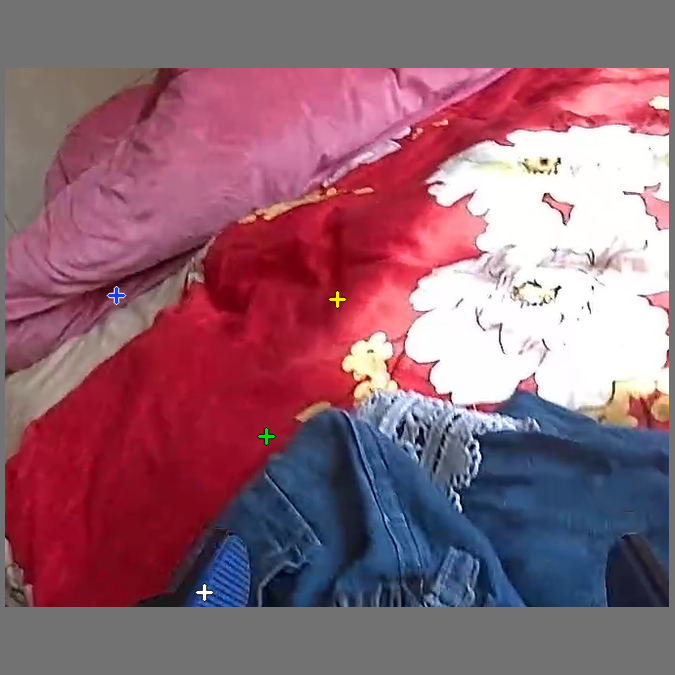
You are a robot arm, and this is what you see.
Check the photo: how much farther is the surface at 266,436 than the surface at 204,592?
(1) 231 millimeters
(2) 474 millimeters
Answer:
(1) 231 millimeters
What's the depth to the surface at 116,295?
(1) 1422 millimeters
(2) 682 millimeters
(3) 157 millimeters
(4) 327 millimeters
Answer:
(2) 682 millimeters
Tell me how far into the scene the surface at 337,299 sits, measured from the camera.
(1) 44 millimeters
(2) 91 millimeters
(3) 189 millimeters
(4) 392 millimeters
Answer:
(4) 392 millimeters
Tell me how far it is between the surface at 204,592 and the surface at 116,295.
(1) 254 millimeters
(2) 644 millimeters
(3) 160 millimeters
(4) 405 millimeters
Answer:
(2) 644 millimeters
